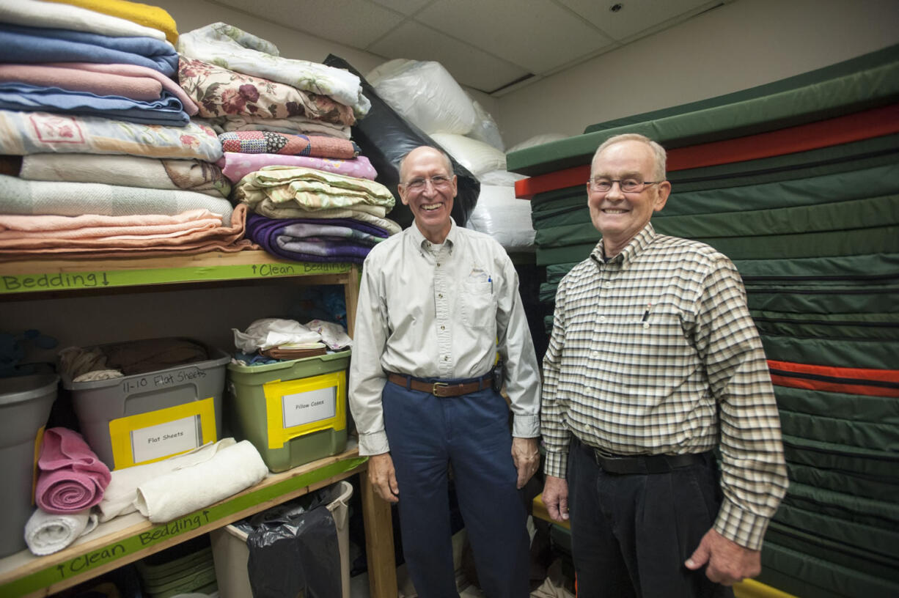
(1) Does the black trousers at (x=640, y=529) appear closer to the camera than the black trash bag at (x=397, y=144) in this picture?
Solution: Yes
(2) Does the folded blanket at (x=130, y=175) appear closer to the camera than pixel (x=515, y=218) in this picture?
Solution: Yes
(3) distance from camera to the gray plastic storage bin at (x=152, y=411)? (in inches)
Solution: 57.7
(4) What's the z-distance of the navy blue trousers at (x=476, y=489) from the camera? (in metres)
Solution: 1.560
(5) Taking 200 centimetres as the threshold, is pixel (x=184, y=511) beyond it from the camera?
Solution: No
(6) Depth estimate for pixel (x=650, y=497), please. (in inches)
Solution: 46.0
